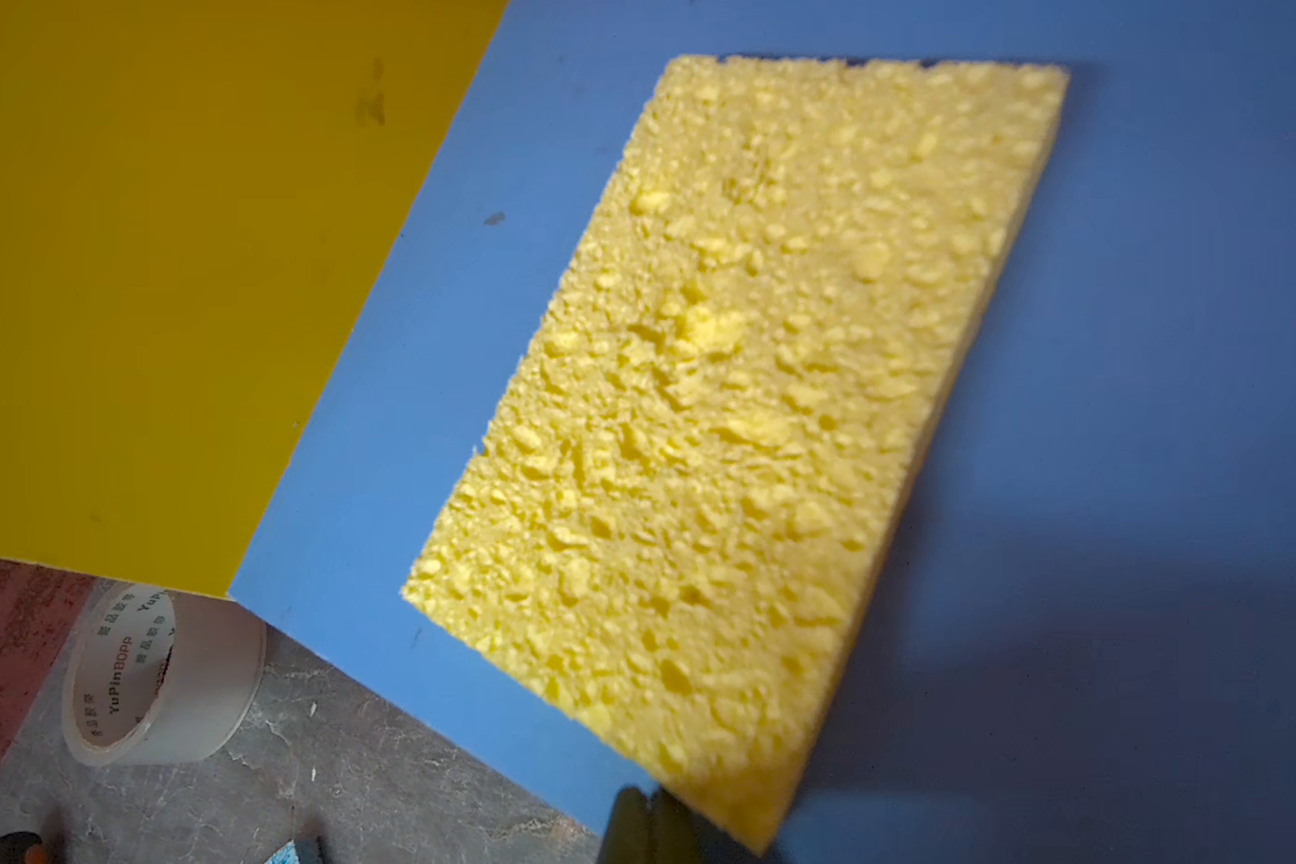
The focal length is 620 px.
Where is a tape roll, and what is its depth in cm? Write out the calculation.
Pixel: (186, 718)
Edges: (68, 664), (249, 703)
Apparent size = sqrt((249 - 68)**2 + (703 - 664)**2) = 185 px
Physical size ~ 10.1 cm
Depth = focal length * physical size / apparent size = 620 * 10.1 / 185 = 33.8 cm
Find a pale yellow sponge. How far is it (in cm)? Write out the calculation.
Pixel: (652, 557)
Edges: (585, 725), (846, 64)
Apparent size = sqrt((846 - 585)**2 + (725 - 64)**2) = 711 px
Physical size ~ 11.9 cm
Depth = focal length * physical size / apparent size = 620 * 11.9 / 711 = 10.4 cm
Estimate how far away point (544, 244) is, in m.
0.154
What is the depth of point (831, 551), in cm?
9.0
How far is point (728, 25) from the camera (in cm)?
15.2
